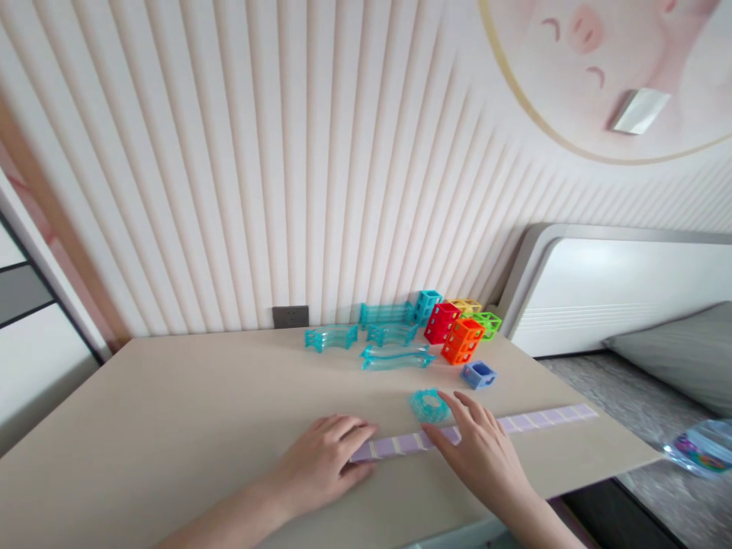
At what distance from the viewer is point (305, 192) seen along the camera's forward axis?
17.76 inches

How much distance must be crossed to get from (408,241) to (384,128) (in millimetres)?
296

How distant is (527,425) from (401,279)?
434 millimetres

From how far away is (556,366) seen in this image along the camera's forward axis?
831mm

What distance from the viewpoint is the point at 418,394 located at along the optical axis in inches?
17.43

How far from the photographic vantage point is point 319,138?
1.304 ft

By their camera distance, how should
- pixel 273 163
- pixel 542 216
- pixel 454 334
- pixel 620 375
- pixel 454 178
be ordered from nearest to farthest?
pixel 273 163 < pixel 454 178 < pixel 454 334 < pixel 542 216 < pixel 620 375

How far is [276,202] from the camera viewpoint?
45.3cm

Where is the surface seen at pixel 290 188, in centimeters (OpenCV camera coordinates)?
(-14.4, -21.7, 44.1)

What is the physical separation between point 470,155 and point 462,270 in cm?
36.9

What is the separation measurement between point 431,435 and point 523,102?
772mm

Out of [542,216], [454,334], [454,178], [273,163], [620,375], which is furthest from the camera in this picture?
[620,375]

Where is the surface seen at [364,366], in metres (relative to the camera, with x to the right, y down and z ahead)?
(-0.003, 0.259, 0.516)

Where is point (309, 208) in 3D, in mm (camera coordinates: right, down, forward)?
(-115, -178, 472)

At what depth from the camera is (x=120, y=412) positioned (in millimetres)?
478

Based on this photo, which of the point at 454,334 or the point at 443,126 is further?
the point at 454,334

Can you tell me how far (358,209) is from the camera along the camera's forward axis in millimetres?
494

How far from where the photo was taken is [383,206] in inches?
19.70

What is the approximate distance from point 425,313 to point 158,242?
2.135ft

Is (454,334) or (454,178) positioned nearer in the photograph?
(454,178)

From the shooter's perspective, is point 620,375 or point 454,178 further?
point 620,375

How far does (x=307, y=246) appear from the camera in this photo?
0.525 m

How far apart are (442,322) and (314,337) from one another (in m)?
0.310
